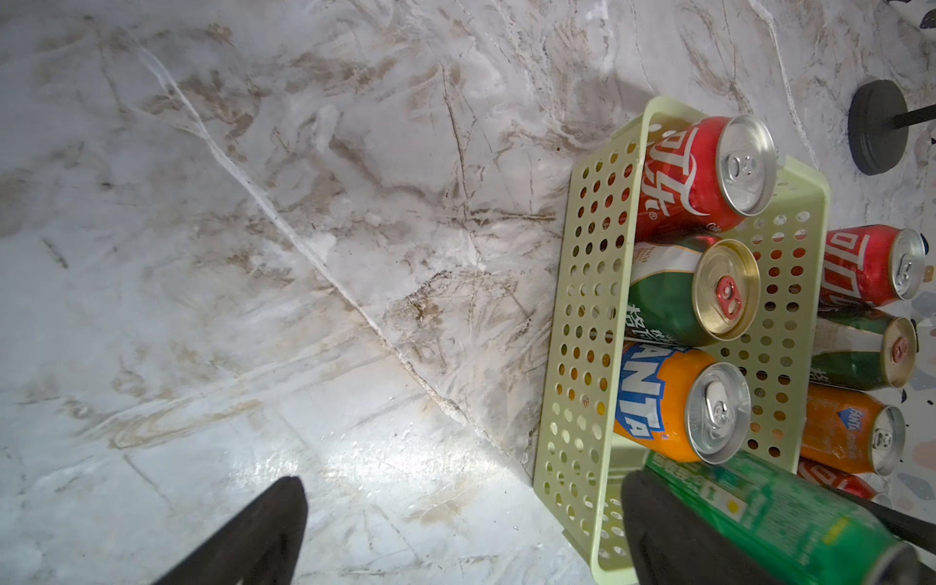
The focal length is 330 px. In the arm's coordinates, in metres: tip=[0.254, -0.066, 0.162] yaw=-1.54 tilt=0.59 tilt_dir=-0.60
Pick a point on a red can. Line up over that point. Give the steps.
Red can: pixel (710, 167)
Spot straight below the gripper: (386, 379)
Offset right in the picture ≈ 0.160 m
Offset up in the picture ≈ 0.120 m
Picture right, in the arm's axes = (cos(yaw), sin(yaw)) = (cos(-1.54), sin(-1.54)) = (0.031, -1.000)
Picture up, in the arm's axes = (-sin(yaw), cos(yaw)) = (1.000, 0.031)
Move = offset right · picture right + offset up · picture up = 0.160 · (0.031, -1.000) + 0.120 · (1.000, 0.031) = (0.125, -0.156) m
Target = tip + move = (0.254, -0.066) + (0.125, -0.156) = (0.379, -0.222) m
Distance to move = √(0.125² + (-0.156)²) = 0.200 m
Lined up before moving (within 0.02 m)? 0.200 ≥ 0.02, so no
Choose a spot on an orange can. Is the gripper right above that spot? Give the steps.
Orange can: pixel (684, 399)
Spot straight below the gripper: (386, 379)
Offset right in the picture ≈ 0.143 m
Offset up in the picture ≈ 0.002 m
Picture right, in the arm's axes = (cos(yaw), sin(yaw)) = (cos(-1.54), sin(-1.54)) = (0.031, -1.000)
Picture up, in the arm's axes = (-sin(yaw), cos(yaw)) = (1.000, 0.031)
Move = offset right · picture right + offset up · picture up = 0.143 · (0.031, -1.000) + 0.002 · (1.000, 0.031) = (0.006, -0.143) m
Target = tip + move = (0.254, -0.066) + (0.006, -0.143) = (0.260, -0.209) m
Distance to move = √(0.006² + (-0.143)²) = 0.143 m
Lined up (within 0.02 m)? 0.143 ≥ 0.02, so no
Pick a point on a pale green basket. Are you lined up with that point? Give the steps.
Pale green basket: pixel (586, 458)
Spot straight below the gripper: (386, 379)
Offset right in the picture ≈ 0.121 m
Offset up in the picture ≈ -0.046 m
Picture right, in the arm's axes = (cos(yaw), sin(yaw)) = (cos(-1.54), sin(-1.54)) = (0.031, -1.000)
Picture up, in the arm's axes = (-sin(yaw), cos(yaw)) = (1.000, 0.031)
Move = offset right · picture right + offset up · picture up = 0.121 · (0.031, -1.000) + (-0.046) · (1.000, 0.031) = (-0.042, -0.122) m
Target = tip + move = (0.254, -0.066) + (-0.042, -0.122) = (0.212, -0.188) m
Distance to move = √((-0.042)² + (-0.122)²) = 0.129 m
Lined up (within 0.02 m)? 0.129 ≥ 0.02, so no
